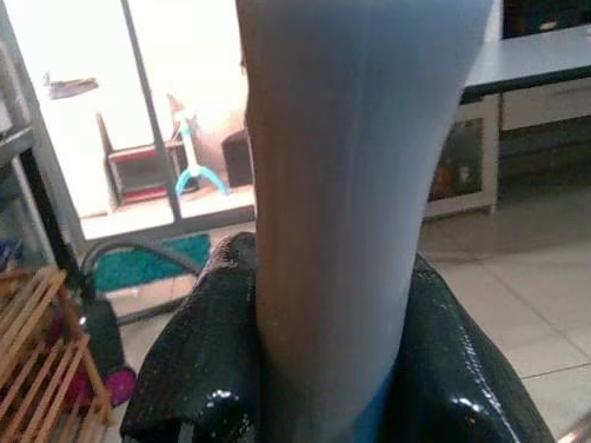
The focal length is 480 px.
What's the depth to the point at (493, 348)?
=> 2.5 inches
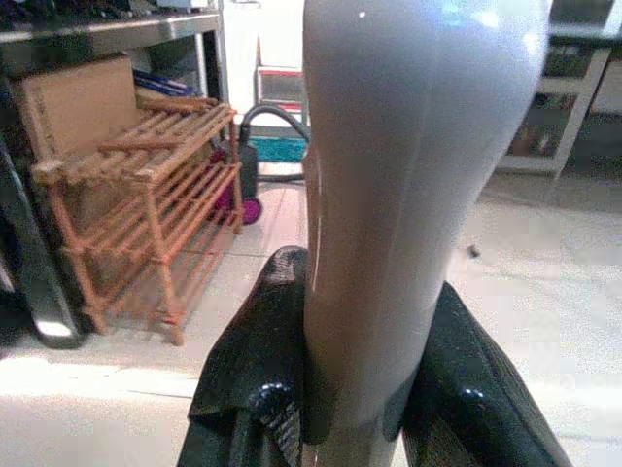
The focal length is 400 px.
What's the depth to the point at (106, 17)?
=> 37.6 inches
